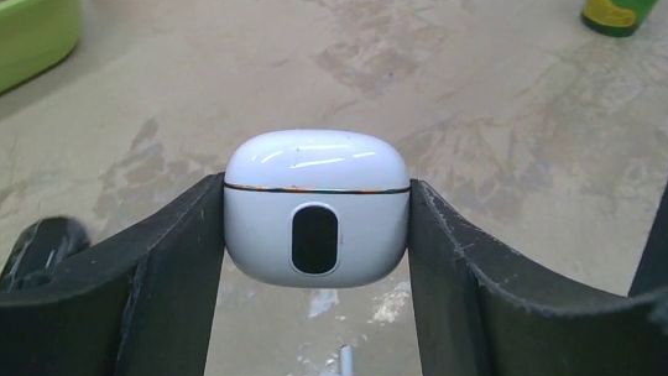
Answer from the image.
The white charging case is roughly 0.050m across.
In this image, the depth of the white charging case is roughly 0.127m.
